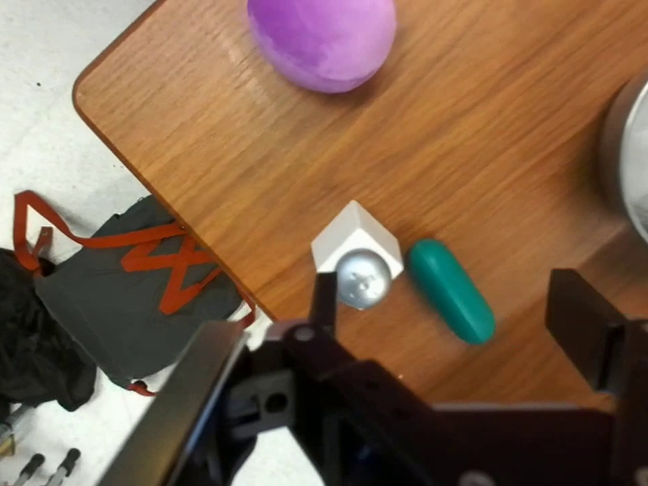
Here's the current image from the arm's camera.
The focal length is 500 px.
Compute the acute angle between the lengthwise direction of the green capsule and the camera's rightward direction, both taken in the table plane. 50°
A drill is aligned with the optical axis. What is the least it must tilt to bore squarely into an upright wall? 76°
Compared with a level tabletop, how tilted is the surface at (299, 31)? 17°
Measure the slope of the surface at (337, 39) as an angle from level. 14°
